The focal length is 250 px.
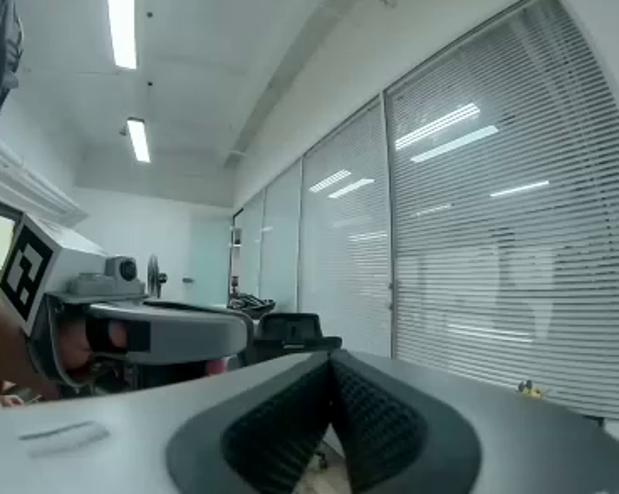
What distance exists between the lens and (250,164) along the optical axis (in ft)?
13.404

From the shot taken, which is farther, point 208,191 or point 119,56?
point 208,191

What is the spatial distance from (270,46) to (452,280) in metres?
2.580

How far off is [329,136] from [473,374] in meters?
1.874

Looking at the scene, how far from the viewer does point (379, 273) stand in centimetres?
136.8

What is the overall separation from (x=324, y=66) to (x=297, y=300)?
2.238 meters

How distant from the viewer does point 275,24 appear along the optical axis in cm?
189.6

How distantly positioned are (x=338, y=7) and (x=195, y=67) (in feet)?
5.715

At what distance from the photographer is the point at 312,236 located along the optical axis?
81.72 inches

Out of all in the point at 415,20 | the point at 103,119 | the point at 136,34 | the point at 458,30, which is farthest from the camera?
the point at 103,119

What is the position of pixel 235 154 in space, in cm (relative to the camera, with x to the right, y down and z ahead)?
(-150.5, -183.5, 483.3)

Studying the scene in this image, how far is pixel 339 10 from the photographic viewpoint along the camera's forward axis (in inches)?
68.96

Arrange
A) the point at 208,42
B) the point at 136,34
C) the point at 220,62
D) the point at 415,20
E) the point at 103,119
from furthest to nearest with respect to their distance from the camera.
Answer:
the point at 103,119 > the point at 220,62 > the point at 208,42 > the point at 136,34 > the point at 415,20

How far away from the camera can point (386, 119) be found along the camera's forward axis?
1.370 metres

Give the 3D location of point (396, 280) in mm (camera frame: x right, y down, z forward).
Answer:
(454, 180, 1282)

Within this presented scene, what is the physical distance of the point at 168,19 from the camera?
67.60 inches

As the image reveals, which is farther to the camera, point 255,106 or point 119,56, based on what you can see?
point 255,106

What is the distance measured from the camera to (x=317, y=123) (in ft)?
6.971

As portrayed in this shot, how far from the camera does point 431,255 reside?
3.618 ft

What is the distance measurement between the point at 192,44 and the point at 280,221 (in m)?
2.163

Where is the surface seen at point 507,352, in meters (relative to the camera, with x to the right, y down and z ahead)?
(0.726, 0.411, 0.765)

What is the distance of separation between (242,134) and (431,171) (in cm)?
372.1

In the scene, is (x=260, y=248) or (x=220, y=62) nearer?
(x=220, y=62)
